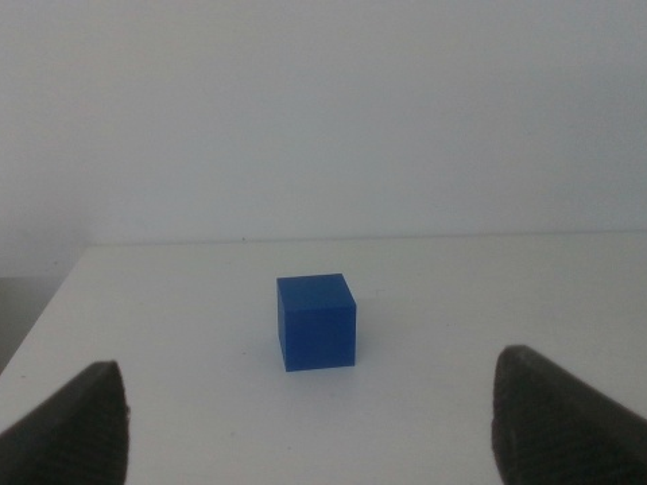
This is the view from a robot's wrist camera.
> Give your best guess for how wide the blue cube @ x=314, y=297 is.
57 mm
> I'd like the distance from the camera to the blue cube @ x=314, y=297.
453 mm
